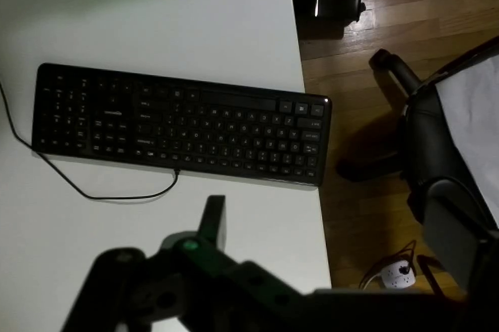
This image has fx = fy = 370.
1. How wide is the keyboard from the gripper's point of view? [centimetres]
13.3 cm.
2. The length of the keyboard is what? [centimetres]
43.9 cm.
